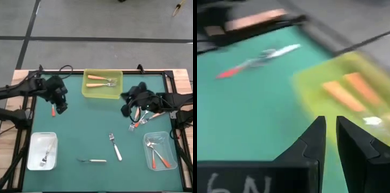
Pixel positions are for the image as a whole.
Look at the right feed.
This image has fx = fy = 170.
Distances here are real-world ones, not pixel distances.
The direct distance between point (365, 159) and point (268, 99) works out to 0.381 m.
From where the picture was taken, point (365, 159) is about 0.060 m away.
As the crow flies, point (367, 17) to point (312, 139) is 2.904 m.
